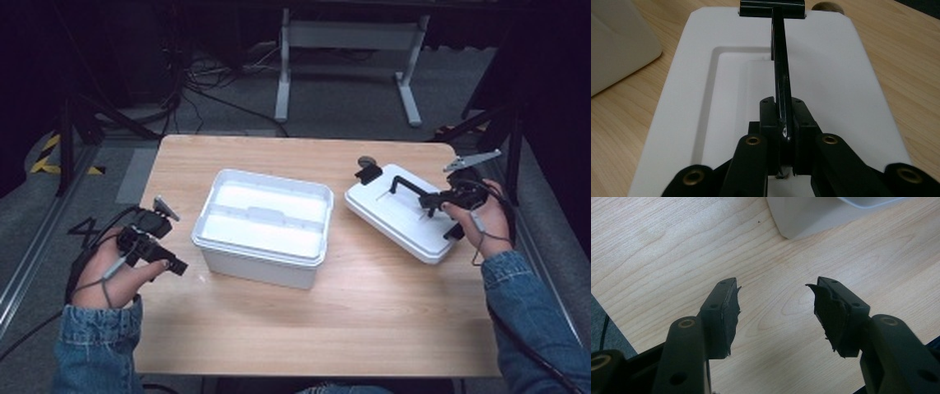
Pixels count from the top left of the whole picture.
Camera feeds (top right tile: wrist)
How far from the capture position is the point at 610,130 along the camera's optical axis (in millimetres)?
208

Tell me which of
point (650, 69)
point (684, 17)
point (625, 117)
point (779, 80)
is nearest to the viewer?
point (779, 80)

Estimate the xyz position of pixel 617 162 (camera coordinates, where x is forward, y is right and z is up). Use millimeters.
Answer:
(193, -160, -70)

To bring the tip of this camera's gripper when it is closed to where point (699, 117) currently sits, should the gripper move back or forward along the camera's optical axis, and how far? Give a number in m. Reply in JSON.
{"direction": "forward", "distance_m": 0.019}

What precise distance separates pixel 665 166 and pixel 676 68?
0.308ft

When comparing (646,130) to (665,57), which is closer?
(646,130)

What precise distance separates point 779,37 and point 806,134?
6.6 cm

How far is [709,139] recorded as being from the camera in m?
0.131

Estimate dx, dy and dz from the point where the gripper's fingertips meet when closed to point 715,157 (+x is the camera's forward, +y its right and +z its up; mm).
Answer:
(9, -42, -34)

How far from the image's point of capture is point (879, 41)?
24.0 cm

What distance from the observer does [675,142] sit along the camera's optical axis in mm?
113

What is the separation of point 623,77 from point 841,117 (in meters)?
0.269

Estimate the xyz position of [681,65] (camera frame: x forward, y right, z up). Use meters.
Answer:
(0.165, -0.078, 0.031)

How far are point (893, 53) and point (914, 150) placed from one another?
12.5 centimetres

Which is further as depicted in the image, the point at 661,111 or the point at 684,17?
the point at 684,17

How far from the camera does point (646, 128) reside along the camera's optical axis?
20.7 centimetres

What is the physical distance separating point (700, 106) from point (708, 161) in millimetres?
42

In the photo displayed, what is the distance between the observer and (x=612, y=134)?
8.11 inches

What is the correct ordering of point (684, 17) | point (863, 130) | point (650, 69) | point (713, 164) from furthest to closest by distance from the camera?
point (684, 17), point (650, 69), point (863, 130), point (713, 164)

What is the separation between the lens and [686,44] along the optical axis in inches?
6.99

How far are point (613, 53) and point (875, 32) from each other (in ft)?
1.102

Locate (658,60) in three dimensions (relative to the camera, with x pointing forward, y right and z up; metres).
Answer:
(0.247, -0.147, 0.053)

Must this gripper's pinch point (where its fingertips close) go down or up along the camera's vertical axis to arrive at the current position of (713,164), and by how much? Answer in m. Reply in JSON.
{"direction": "down", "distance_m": 0.037}

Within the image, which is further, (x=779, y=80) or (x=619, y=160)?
(x=619, y=160)

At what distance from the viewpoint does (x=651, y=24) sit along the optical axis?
10.86 inches

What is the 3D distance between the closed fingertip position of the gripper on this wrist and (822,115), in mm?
52

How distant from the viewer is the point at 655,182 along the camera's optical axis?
9.5 cm
